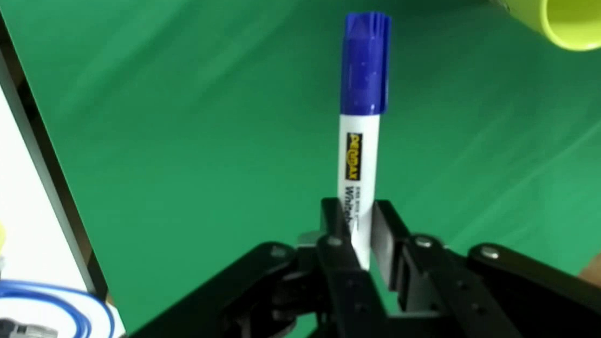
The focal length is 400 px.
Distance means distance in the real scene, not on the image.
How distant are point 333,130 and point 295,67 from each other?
0.248ft

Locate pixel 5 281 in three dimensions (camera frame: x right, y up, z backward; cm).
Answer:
(-36.7, -14.0, -47.8)

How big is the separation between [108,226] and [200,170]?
12.5 centimetres

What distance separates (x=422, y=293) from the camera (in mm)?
109

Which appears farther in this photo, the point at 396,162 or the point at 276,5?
the point at 396,162

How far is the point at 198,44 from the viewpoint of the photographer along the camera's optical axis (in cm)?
30.0

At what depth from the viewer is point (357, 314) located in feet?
0.285

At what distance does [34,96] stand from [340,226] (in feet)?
0.941

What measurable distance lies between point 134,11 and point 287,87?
0.416 ft

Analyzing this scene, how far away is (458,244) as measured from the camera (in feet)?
1.726

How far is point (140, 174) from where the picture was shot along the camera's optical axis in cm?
37.2

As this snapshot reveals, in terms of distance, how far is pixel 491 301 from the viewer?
9.3 cm

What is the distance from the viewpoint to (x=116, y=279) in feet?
1.540

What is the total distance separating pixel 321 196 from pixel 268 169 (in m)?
0.072

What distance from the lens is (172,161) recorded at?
0.368m

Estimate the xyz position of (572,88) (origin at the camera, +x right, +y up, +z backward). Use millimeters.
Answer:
(253, 75, -383)

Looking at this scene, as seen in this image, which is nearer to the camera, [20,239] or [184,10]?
[184,10]

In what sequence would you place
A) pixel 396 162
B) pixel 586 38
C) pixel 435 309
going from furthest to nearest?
1. pixel 396 162
2. pixel 586 38
3. pixel 435 309

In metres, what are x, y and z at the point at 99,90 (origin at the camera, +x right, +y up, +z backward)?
(-0.159, 0.062, -0.311)

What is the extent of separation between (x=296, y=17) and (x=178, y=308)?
25.3 centimetres

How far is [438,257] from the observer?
0.393ft

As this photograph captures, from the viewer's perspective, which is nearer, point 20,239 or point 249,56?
point 249,56

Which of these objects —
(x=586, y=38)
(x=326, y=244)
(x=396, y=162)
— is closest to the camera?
(x=326, y=244)
